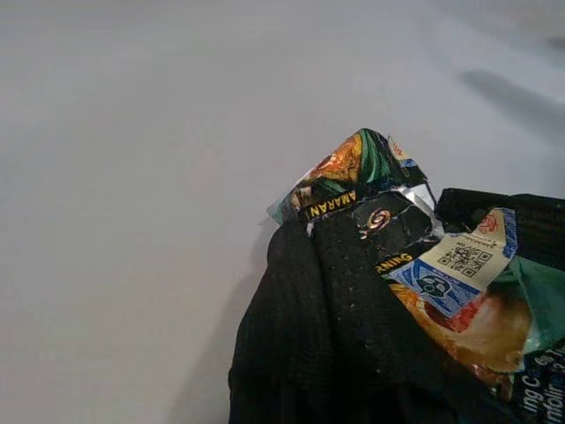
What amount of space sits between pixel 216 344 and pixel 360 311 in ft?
0.221

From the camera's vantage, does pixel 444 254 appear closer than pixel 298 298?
No

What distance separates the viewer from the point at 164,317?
0.120 meters

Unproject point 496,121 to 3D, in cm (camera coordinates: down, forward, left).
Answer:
(-4.6, 18.5, -11.0)

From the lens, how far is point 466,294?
88mm

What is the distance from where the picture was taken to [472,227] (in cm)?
10.6

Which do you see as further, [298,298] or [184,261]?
[184,261]

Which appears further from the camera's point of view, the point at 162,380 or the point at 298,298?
the point at 162,380

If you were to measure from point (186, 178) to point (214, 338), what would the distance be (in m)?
0.075

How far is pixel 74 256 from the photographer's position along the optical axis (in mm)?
136

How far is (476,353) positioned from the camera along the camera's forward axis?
0.247ft

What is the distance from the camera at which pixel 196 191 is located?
0.157 metres

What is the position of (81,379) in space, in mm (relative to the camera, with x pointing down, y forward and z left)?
(50, 108, 60)

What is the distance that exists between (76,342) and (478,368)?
114 millimetres

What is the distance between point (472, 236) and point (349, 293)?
0.059 metres

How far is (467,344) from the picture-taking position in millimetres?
76

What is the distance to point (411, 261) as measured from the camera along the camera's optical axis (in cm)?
10.2

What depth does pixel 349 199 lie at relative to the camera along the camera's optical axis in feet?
0.370

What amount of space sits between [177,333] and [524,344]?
0.095m

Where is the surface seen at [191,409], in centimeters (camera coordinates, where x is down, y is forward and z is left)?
(5.6, 10.2, 2.6)

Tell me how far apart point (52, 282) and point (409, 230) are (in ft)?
0.406
